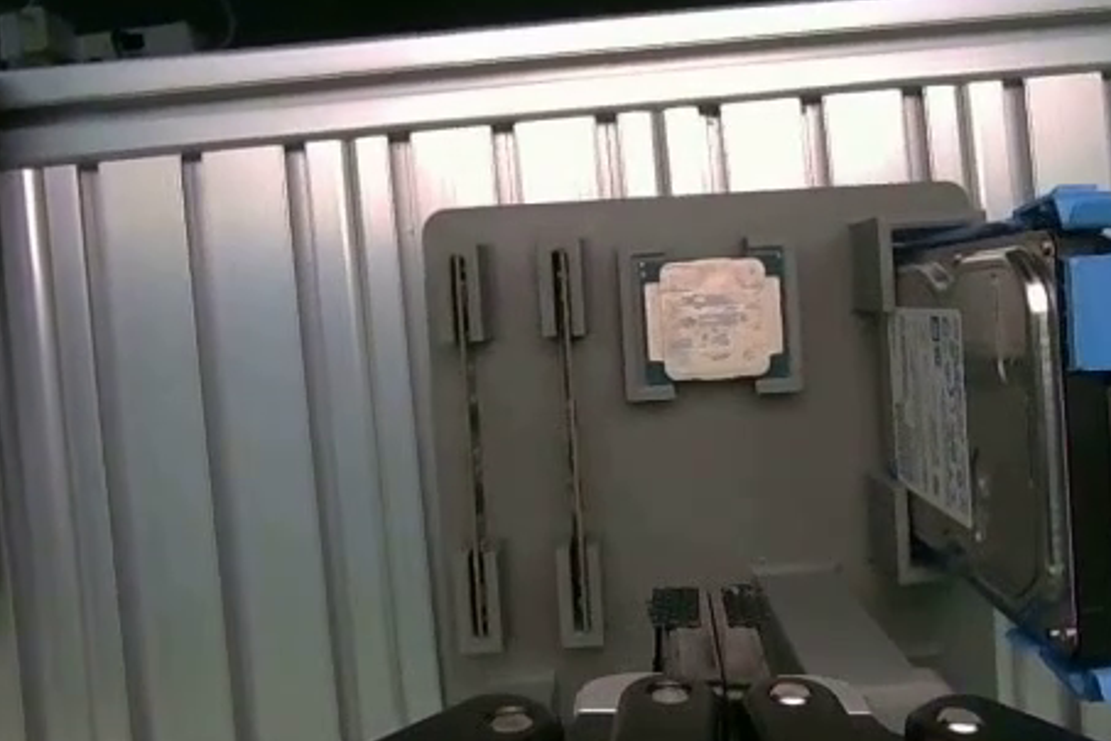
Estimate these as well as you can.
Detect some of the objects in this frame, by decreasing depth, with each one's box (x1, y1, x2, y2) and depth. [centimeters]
1. gray plastic tray: [424, 184, 979, 699], 36.2 cm
2. computer processor chip: [645, 258, 785, 380], 35.0 cm

